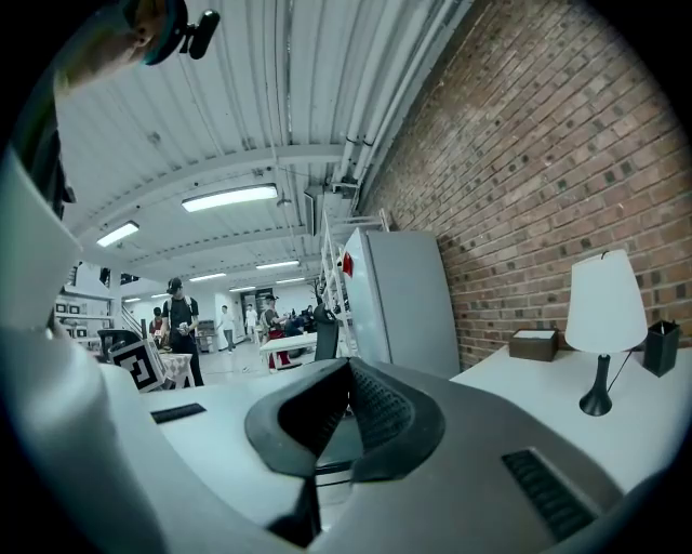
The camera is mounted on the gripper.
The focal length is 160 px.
Point (426, 290) appears at a camera distance of 0.92 m.
The distance of point (287, 291) from point (207, 206) is about 2.93 m.
In camera coordinates, point (288, 346) has a depth of 1.76 m.
